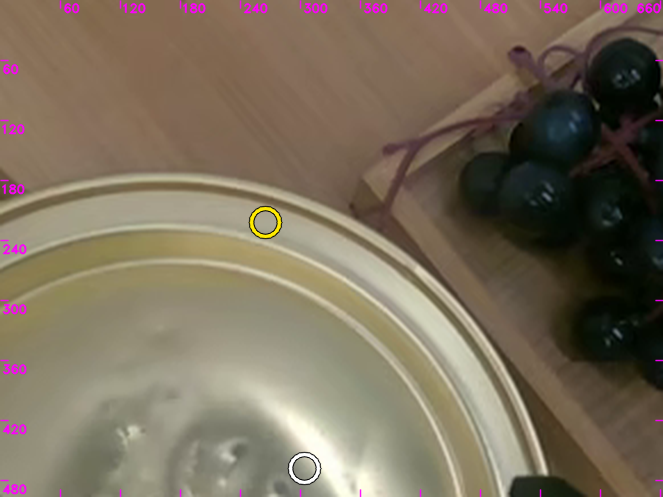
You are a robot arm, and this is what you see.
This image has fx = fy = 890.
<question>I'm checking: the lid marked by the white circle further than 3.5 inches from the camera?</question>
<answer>Yes.</answer>
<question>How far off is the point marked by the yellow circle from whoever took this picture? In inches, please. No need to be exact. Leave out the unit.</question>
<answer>8</answer>
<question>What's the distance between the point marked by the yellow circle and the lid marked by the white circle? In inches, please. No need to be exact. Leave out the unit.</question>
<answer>2</answer>
